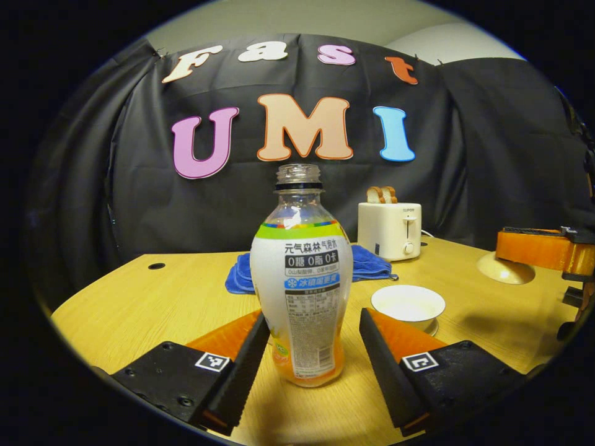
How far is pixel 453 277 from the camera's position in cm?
30.9

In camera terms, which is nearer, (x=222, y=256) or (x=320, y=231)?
(x=320, y=231)

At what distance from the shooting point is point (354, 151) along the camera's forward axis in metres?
0.72

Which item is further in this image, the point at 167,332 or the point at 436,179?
the point at 436,179

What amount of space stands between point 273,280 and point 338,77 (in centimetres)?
99.9

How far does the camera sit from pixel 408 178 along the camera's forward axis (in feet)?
2.47

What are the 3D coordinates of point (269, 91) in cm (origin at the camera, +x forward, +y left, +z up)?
(61.0, 12.3, 58.1)

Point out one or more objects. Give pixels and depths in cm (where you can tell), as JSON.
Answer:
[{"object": "worktop", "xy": [167, 303], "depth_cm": 25.6}, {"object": "water bottle", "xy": [302, 279]}]

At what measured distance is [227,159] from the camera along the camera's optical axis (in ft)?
2.01

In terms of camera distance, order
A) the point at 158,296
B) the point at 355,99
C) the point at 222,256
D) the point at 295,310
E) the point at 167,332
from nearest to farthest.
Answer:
the point at 295,310
the point at 167,332
the point at 158,296
the point at 222,256
the point at 355,99

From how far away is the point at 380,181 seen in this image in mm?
757

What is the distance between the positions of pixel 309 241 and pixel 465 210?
1.05 meters

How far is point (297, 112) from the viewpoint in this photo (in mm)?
642

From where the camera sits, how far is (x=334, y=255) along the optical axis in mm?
97

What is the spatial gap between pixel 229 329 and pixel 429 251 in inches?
24.16

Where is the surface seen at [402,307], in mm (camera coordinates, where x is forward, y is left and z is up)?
(174, -111, -104)

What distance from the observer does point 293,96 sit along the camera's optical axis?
2.094 feet

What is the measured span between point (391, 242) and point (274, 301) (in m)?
0.42
